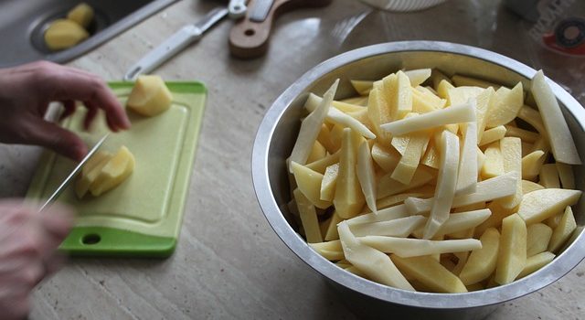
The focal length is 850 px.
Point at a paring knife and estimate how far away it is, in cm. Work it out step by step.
Position in the image: (175, 44)
Edge pixels: (124, 79), (244, 6)
Apparent size = sqrt((244 - 124)^2 + (79 - 6)^2) = 140 px
Real size ≈ 14.9 cm
Depth = focal length * real size / apparent size = 850 * 14.9 / 140 = 90.5 cm
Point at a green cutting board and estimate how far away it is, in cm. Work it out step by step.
Position in the image: (143, 190)
Edge pixels: (78, 254), (202, 84)
Apparent size = sqrt((202 - 78)^2 + (254 - 84)^2) = 210 px
Real size ≈ 19.7 cm
Depth = focal length * real size / apparent size = 850 * 19.7 / 210 = 79.7 cm
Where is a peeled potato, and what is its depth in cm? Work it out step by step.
Position in the image: (113, 172)
Edge pixels: (92, 195), (131, 153)
Apparent size = sqrt((131 - 92)^2 + (195 - 153)^2) = 57 px
Real size ≈ 5.3 cm
Depth = focal length * real size / apparent size = 850 * 5.3 / 57 = 79.0 cm
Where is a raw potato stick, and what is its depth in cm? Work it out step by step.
Position in the image: (419, 245)
Edge pixels: (357, 238), (481, 247)
Apparent size = sqrt((481 - 357)^2 + (247 - 238)^2) = 124 px
Real size ≈ 9.2 cm
Depth = focal length * real size / apparent size = 850 * 9.2 / 124 = 63.1 cm
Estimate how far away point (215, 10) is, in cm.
93.3
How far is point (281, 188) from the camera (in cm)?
70.5
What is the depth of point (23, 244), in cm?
62.8
